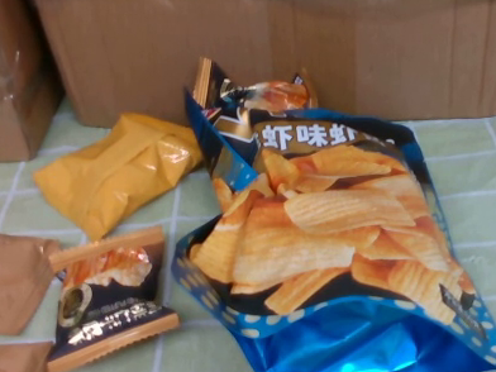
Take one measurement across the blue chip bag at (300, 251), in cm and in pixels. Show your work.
Real size: about 12.1 cm
Edges: (179, 241), (459, 266)
Size in the image = sqrt((459 - 179)^2 + (266 - 241)^2) = 281 px
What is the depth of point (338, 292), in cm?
28.1
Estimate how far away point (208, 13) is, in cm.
43.7
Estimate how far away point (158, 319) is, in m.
0.341
